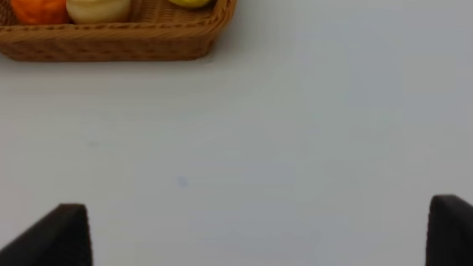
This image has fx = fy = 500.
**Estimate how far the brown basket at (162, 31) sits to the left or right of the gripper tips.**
Left by 3.2 inches

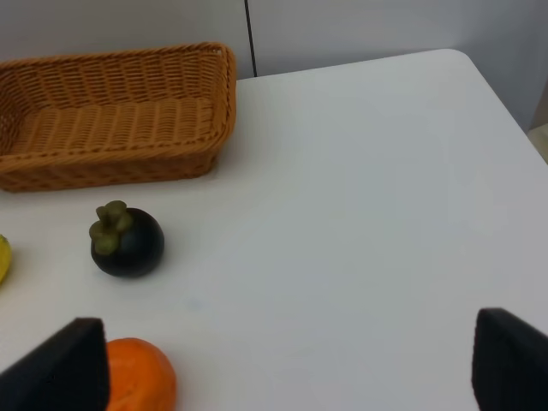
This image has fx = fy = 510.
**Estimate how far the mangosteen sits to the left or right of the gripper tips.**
Left by 5.1 inches

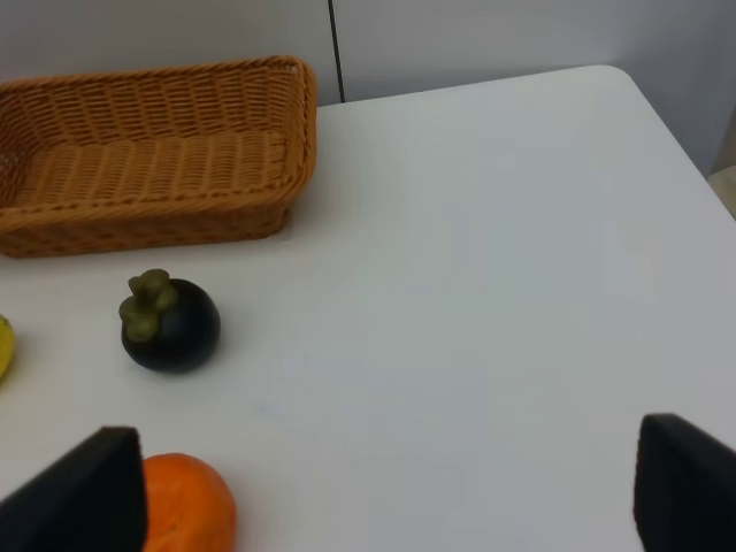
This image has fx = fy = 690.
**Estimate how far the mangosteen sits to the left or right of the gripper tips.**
Left by 5.1 inches

